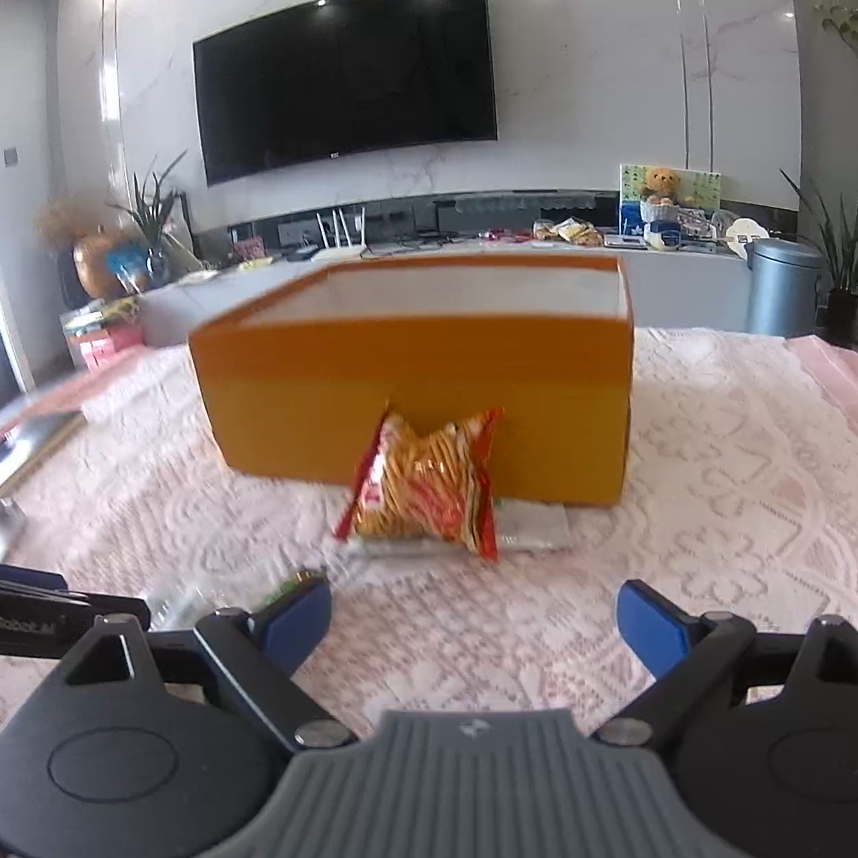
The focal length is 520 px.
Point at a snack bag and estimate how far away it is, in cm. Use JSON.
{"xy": [429, 489], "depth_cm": 25.5}
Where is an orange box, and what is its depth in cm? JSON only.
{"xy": [415, 386], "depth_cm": 28.6}
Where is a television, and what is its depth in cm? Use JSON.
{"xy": [346, 83], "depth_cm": 142.7}
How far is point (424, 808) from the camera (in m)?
0.044
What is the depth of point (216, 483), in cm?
36.1
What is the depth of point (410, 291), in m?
0.469
